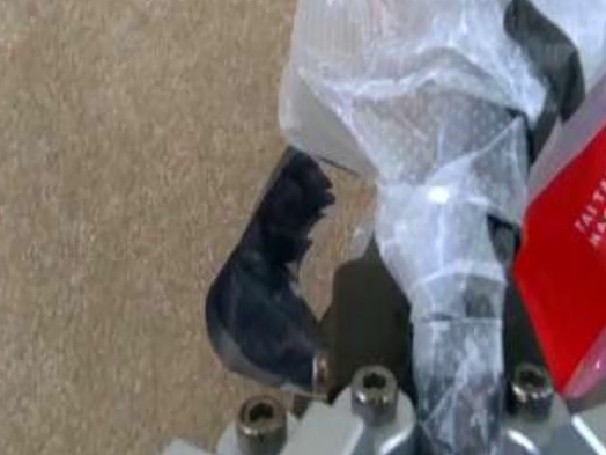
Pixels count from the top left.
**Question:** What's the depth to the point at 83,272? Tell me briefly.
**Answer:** Around 37.8 cm.

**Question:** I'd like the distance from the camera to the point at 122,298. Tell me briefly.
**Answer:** The camera is 37.7 cm from the point at 122,298.

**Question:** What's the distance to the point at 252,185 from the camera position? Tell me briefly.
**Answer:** 41.3 cm from the camera.

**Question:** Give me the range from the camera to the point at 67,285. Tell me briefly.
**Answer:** Estimated at 37.5 cm.

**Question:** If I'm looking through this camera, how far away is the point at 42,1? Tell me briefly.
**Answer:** It's 42.9 cm away.

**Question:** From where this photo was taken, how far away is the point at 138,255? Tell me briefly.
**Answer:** Approximately 38.7 cm.

